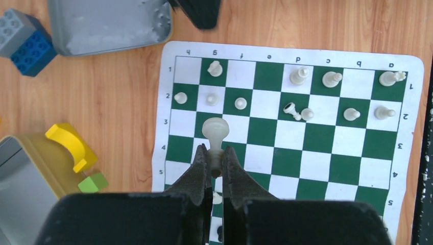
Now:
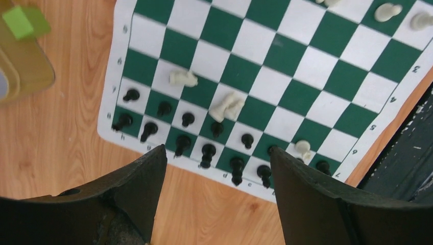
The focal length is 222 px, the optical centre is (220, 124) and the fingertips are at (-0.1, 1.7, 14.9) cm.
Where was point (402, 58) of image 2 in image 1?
[383, 141]
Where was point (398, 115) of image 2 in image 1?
[408, 186]
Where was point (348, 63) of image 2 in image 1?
[340, 155]
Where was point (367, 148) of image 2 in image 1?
[396, 223]
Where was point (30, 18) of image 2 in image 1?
[96, 182]
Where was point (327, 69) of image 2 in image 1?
[325, 164]
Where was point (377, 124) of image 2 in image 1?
[393, 198]
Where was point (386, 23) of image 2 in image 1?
[356, 120]
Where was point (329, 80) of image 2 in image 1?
[330, 172]
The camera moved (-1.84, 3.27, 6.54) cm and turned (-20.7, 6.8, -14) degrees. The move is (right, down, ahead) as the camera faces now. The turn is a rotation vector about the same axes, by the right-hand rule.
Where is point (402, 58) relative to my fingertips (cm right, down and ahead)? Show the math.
Match in image 1: (383, 141)
Lens distortion: small
With the camera's turn undone = (383, 141) rotated by (20.7, -6.8, 14) degrees = (348, 96)
Parallax in x = 348 − 402 = -54 px
Pixels from centre = 348 − 220 = 128 px
Depth = (focal length × move right − pixels from centre × move ahead) / parallax = (222 × (-1.84) − 128 × 6.54) / (-54) = (-408.48 − 837.12) / (-54) = -1245.6 / (-54) = 23.1 cm
Right of the camera ≈ 19.3 cm
Down from the camera ≈ -6.9 cm
Offset = (right, down, depth) − fingertips = (19.3, -6.9, 23.1) − (-0.1, 1.7, 14.9) = (19.4, -8.6, 8.2) cm
Would closing now pinch that exact spot? no
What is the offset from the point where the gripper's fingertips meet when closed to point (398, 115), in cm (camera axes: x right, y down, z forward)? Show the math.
Match in image 1: (408, 186)
Lens distortion: small
With the camera's turn undone = (408, 186) rotated by (20.7, -6.8, 14) degrees = (349, 138)
Parallax in x = 349 − 398 = -49 px
Pixels from centre = 349 − 220 = 129 px
Depth = (focal length × move right − pixels from centre × move ahead) / parallax = (222 × (-1.84) − 129 × 6.54) / (-49) = (-408.48 − 843.66) / (-49) = -1252.14 / (-49) = 25.6 cm
Right of the camera ≈ 20.9 cm
Down from the camera ≈ -1.1 cm
Offset = (right, down, depth) − fingertips = (20.9, -1.1, 25.6) − (-0.1, 1.7, 14.9) = (21.0, -2.8, 10.7) cm
Would closing now pinch that exact spot? no
